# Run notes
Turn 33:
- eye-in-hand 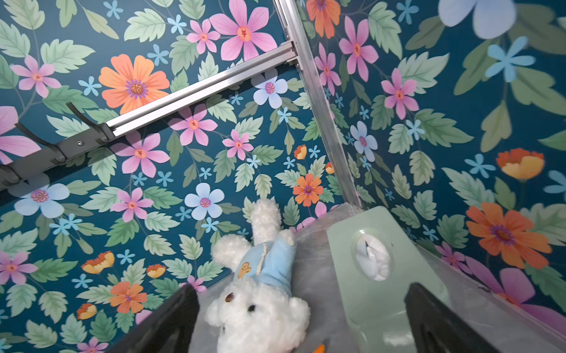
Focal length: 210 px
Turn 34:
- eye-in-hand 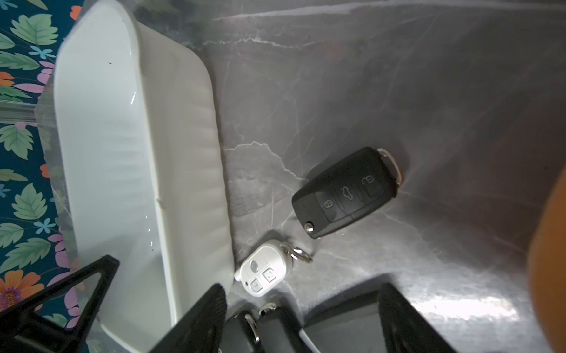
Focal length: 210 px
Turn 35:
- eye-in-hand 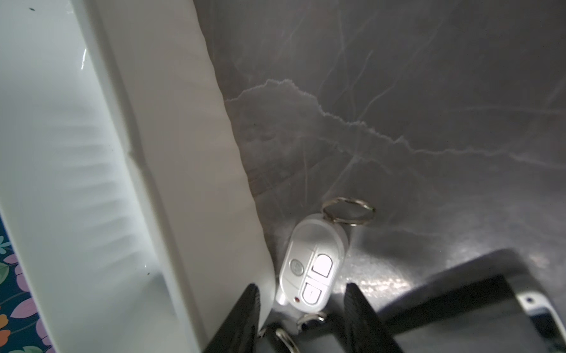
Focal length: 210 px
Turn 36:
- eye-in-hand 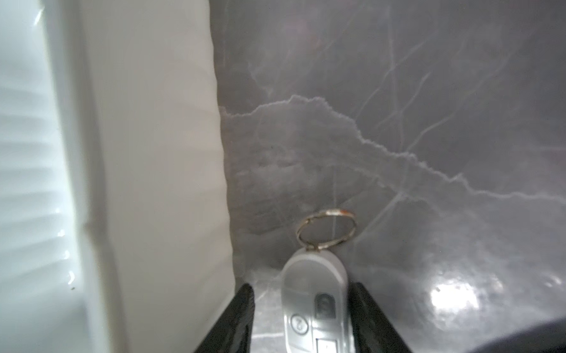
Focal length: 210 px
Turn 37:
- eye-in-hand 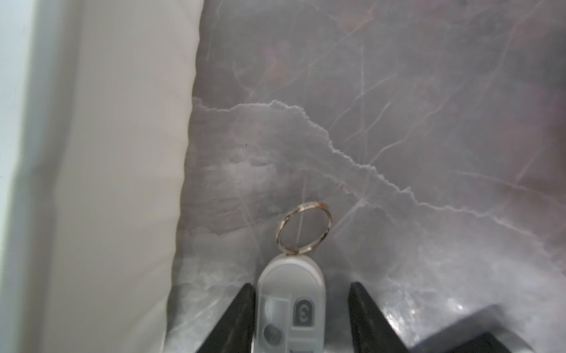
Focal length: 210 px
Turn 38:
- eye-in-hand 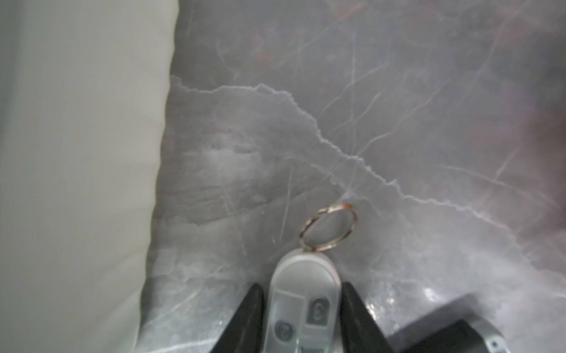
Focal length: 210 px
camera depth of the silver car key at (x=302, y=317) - 8.4 centimeters.
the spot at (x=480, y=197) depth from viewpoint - 8.9 centimeters.
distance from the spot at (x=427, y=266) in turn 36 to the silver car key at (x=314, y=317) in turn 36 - 4.9 centimeters.
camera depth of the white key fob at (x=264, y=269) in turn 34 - 16.7 centimeters.
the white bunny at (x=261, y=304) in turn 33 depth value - 29.4 centimeters.
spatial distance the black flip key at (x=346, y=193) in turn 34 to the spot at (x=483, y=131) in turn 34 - 7.2 centimeters.
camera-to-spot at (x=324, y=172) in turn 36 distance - 9.2 centimeters.
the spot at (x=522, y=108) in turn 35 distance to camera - 7.1 centimeters.
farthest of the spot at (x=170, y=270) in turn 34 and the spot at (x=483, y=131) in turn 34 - The spot at (x=170, y=270) in turn 34.
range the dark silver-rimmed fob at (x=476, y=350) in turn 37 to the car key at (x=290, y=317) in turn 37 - 7.4 centimeters.
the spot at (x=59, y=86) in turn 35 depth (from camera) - 17.8 centimeters.
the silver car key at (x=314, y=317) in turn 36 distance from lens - 8.7 centimeters.
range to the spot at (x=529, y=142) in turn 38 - 8.8 centimeters.
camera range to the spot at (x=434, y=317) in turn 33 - 7.3 centimeters.
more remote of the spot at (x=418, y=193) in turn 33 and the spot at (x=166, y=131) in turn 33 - The spot at (x=166, y=131) in turn 33.
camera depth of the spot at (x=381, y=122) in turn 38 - 9.2 centimeters.
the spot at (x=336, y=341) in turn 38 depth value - 9.3 centimeters.
